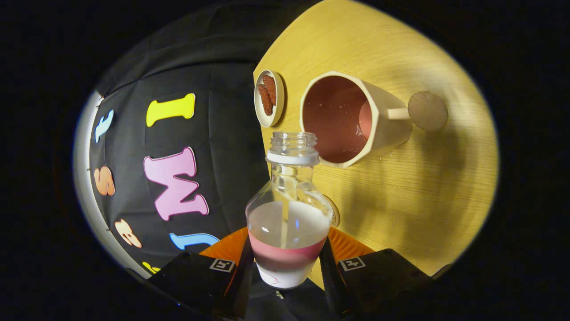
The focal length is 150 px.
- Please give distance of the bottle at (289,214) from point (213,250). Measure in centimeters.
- I'd say 7.1cm.
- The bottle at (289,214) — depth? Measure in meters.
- Somewhere near 0.084m.
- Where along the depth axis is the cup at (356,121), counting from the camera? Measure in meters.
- The camera is 0.178m from the cup at (356,121).
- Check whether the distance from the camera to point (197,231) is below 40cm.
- no
